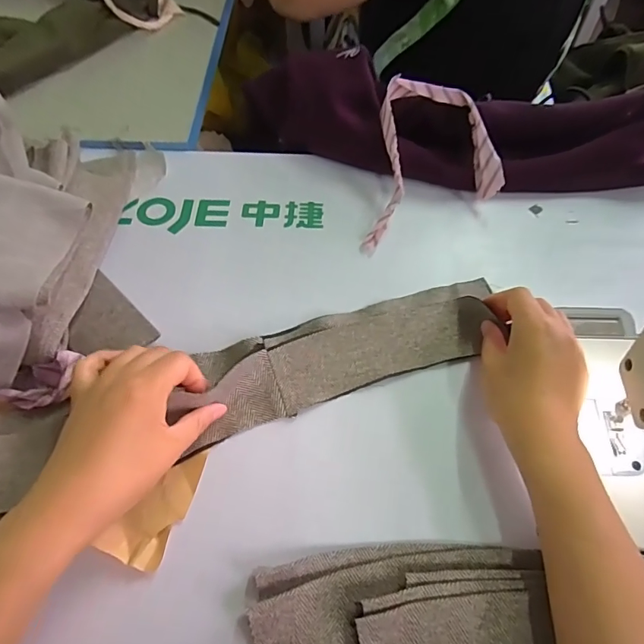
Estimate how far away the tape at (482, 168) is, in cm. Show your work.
Opposite edges: (464, 92), (365, 253)
True size ≈ 19.6 cm
Size in pixels = √((464 - 365)² + (253 - 92)²) = 189 px
Focal length ≈ 440 px
Depth = focal length × true size / size in pixels = 440 × 19.6 / 189 = 45.6 cm
